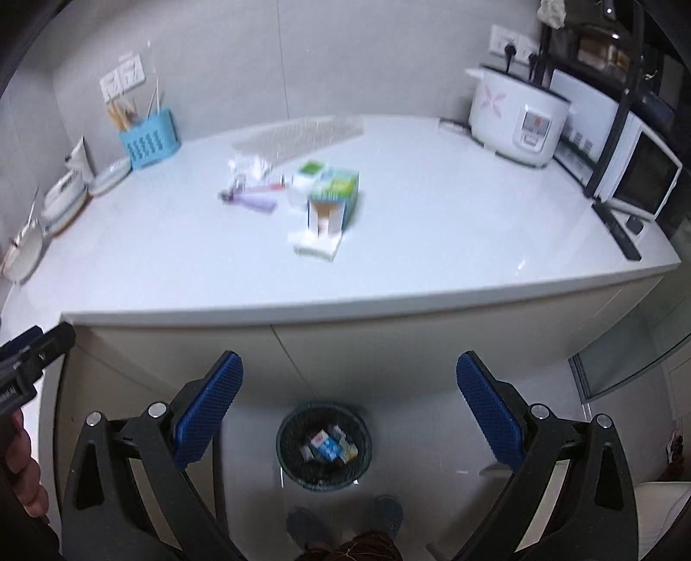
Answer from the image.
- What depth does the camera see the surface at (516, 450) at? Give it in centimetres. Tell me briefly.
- Roughly 5.2 cm from the viewpoint.
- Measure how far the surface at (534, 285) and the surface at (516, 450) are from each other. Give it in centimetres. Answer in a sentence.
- It's about 30.4 cm.
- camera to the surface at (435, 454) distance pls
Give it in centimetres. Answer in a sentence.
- The camera is 83.4 cm from the surface at (435, 454).
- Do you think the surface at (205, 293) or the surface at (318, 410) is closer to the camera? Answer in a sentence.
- The closer one is the surface at (205, 293).
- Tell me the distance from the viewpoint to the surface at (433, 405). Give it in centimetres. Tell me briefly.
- Roughly 95.3 cm from the viewpoint.
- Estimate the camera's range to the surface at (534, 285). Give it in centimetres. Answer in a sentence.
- It's about 28.7 cm away.
